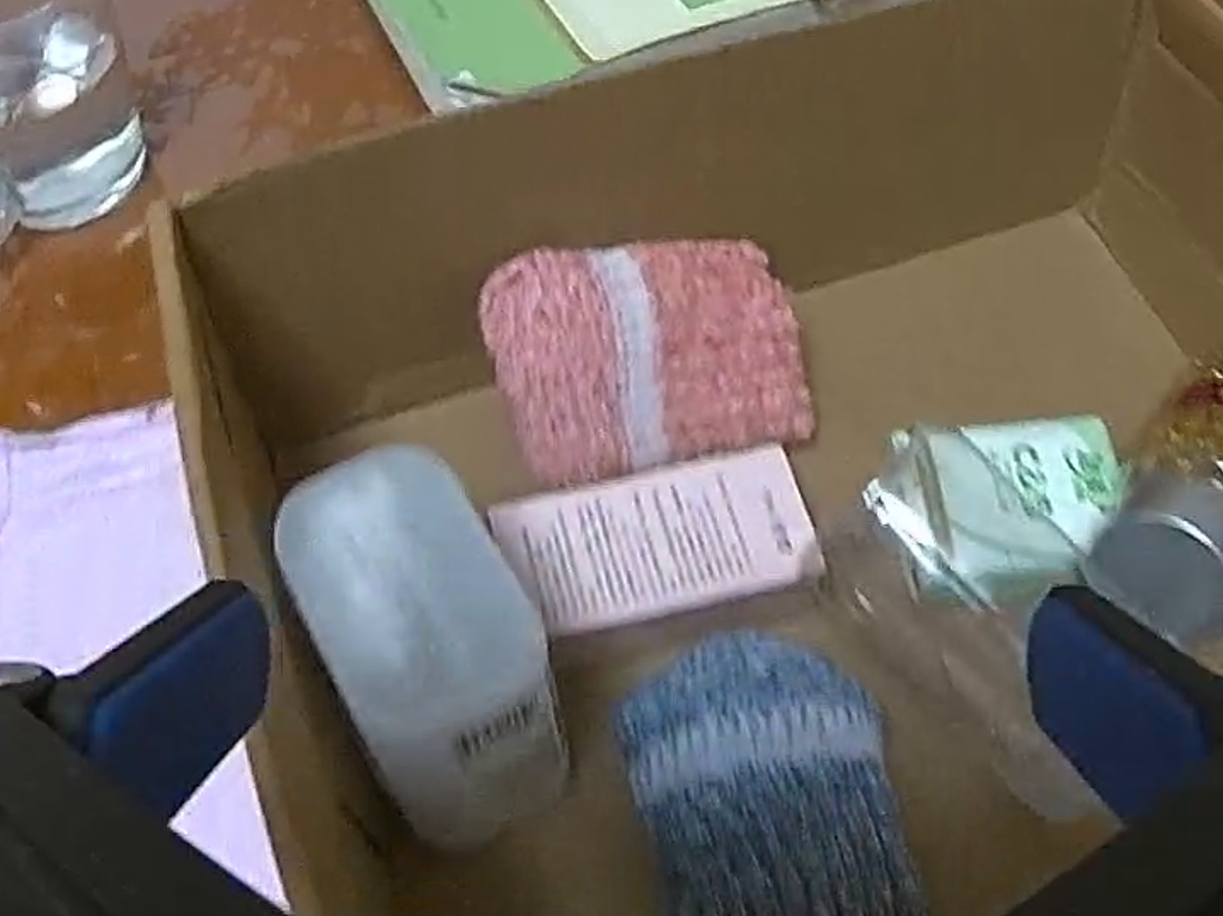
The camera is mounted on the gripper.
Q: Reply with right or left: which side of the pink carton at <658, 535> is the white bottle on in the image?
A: Left.
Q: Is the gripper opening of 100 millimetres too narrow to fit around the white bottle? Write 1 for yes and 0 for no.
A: 0
